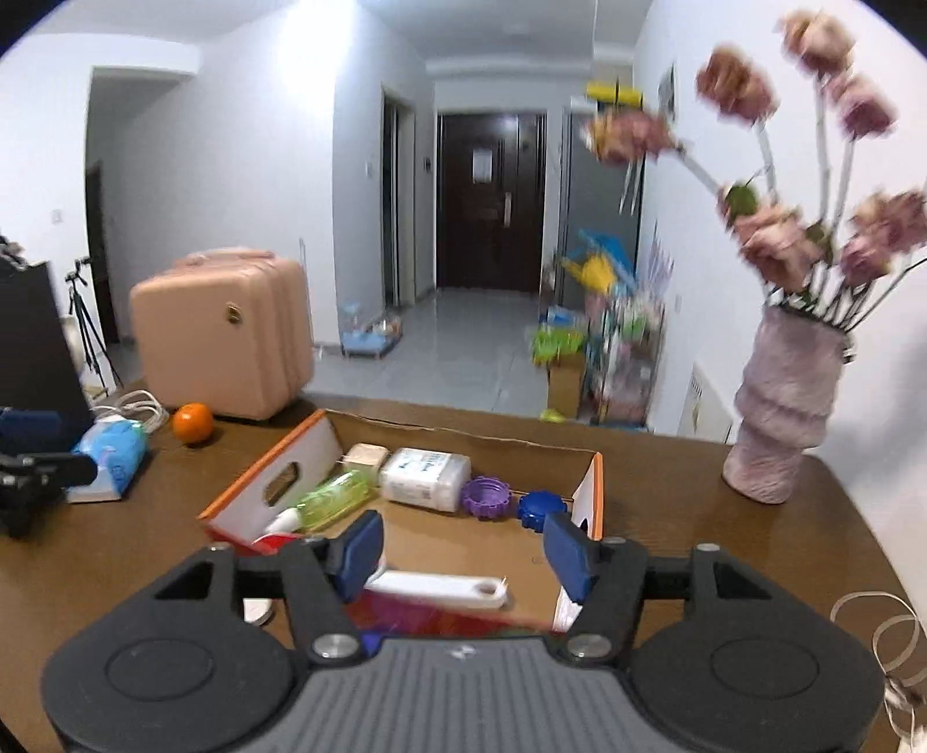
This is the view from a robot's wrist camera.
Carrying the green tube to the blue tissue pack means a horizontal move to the left in the frame.
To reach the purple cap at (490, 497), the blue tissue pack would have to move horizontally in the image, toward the right.
